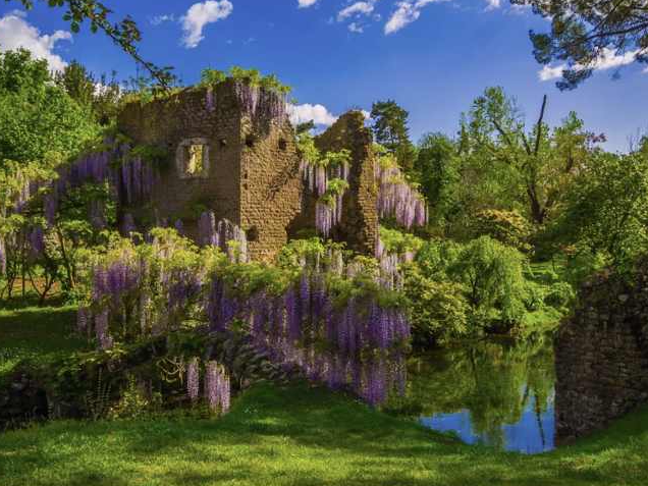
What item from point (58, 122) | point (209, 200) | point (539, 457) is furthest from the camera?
point (58, 122)

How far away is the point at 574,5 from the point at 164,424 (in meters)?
18.6

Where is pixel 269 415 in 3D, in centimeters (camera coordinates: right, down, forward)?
(-82, 258, 848)

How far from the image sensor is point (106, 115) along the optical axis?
3890 cm

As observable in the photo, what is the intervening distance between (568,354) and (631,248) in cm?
657

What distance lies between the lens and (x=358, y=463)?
6.32 m

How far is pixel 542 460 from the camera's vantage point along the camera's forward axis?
21.7 feet

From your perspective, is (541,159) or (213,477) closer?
(213,477)

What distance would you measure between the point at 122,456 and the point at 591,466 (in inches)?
201

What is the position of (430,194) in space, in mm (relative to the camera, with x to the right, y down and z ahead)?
(6216, -2859, 33131)

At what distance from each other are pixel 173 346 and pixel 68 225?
636 centimetres

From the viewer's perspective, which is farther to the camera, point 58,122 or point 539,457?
point 58,122

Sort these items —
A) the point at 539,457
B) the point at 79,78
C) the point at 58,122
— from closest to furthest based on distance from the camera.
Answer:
the point at 539,457 < the point at 58,122 < the point at 79,78

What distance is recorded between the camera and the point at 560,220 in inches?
667

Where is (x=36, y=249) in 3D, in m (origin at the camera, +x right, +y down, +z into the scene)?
(-7.89, 0.17, 15.43)

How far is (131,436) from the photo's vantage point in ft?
23.6

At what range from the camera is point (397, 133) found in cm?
4610

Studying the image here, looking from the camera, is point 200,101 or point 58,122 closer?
point 200,101

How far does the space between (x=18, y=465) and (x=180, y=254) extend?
5.57m

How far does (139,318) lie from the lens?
38.1 ft

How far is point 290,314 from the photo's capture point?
9.66 meters

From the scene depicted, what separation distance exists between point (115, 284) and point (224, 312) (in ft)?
7.75

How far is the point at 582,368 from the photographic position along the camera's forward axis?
9.54 metres
